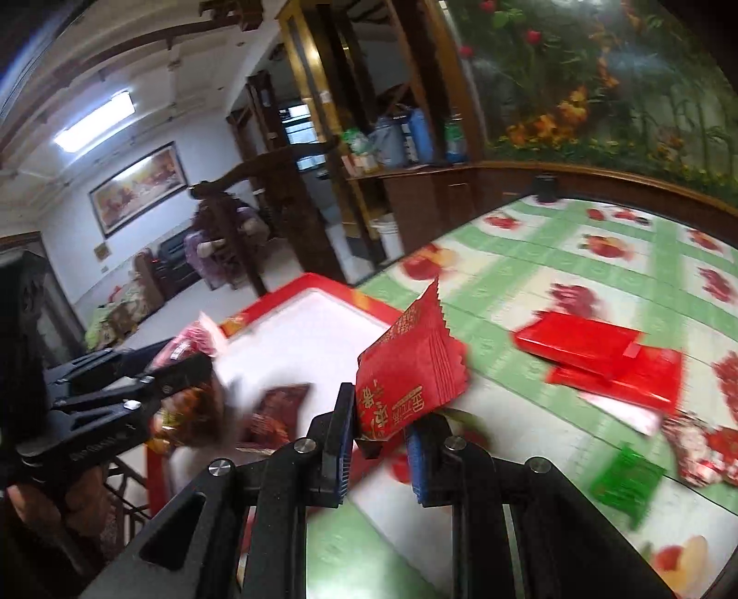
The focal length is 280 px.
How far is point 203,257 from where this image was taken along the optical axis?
9.008ft

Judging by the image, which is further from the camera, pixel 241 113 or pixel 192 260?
pixel 241 113

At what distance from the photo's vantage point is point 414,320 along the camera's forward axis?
0.303 ft

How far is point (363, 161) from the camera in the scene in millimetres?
1758

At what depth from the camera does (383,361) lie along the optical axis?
0.321ft

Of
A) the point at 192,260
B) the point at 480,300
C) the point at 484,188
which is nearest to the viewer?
the point at 480,300

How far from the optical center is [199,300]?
309.1 centimetres

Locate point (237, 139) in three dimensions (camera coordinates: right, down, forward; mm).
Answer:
(-2440, -3118, 3830)

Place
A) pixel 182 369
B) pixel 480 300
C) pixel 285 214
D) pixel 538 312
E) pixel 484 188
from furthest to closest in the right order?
pixel 484 188
pixel 285 214
pixel 480 300
pixel 538 312
pixel 182 369

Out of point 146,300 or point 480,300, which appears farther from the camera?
point 146,300

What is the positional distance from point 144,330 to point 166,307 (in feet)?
1.82

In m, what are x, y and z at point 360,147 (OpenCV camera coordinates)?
(-0.112, -1.173, 1.712)

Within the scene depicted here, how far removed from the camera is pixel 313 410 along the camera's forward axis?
0.687 ft

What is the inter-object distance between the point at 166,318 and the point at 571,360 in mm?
4067

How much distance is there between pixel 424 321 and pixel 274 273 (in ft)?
10.24

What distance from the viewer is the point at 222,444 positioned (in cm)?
19.7

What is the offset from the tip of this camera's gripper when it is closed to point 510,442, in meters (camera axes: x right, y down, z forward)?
(0.087, 0.046, 0.030)

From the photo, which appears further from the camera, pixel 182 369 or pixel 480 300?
pixel 480 300

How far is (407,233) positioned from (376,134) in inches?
27.16

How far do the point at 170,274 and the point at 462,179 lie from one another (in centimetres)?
425.0

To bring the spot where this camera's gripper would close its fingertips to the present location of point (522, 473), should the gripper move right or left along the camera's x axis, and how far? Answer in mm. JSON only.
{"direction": "right", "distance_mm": 40}

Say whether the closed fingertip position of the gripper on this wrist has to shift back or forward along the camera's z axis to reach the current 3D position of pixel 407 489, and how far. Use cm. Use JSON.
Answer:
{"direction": "forward", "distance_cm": 2.5}

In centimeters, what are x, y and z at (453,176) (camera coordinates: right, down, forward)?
(40.7, -74.8, 133.6)

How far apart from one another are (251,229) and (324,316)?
3.12 meters

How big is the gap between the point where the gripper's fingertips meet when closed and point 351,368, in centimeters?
11.4

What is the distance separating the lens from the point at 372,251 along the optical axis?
2.879 ft

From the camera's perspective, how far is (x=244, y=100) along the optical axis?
3110mm
